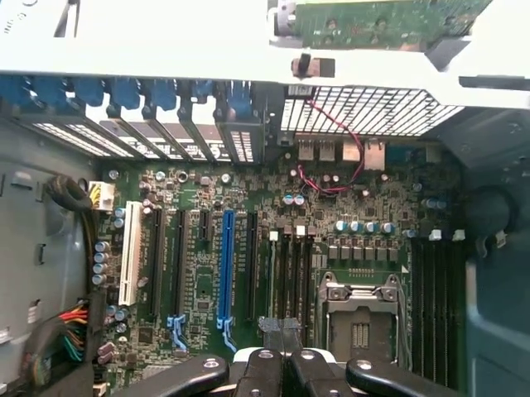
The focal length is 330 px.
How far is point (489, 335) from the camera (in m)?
0.255
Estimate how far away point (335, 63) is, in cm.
14.5
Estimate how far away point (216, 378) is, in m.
0.081
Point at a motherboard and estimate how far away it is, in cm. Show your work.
Pixel: (216, 248)
Edge pixels: (101, 268), (460, 266)
Apparent span = √((460 − 101)² + (268 − 266)²) = 359 px
Real span ≈ 31.2 cm
Distance = focal length × real span ÷ apparent span = 330 × 31.2 ÷ 359 = 28.7 cm
